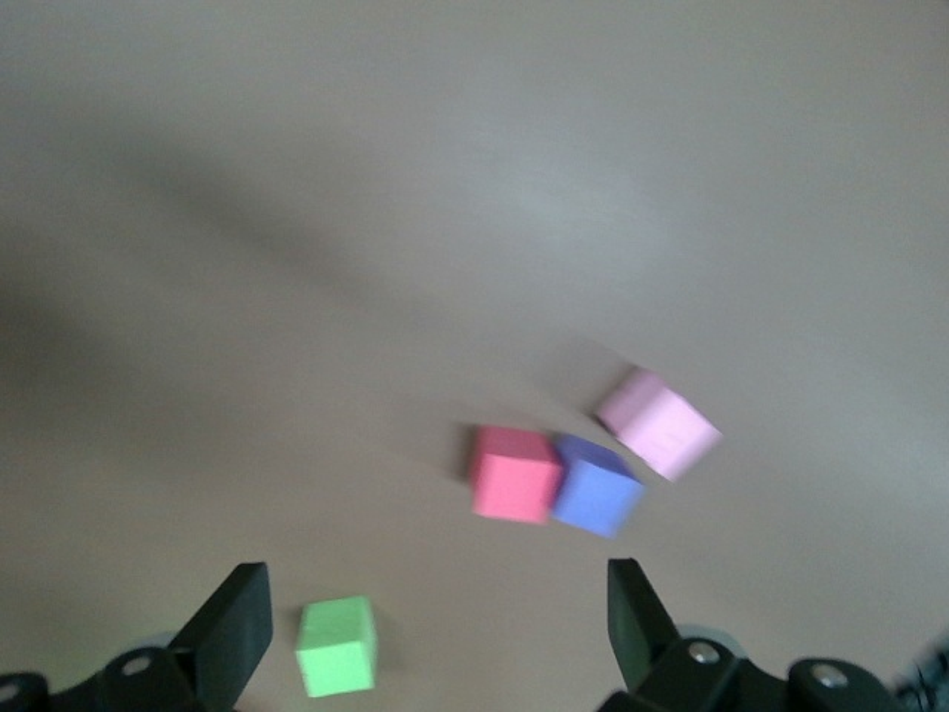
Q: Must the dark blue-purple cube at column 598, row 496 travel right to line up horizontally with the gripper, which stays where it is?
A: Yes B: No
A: B
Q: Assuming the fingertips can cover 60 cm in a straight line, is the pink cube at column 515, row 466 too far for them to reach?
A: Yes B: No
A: B
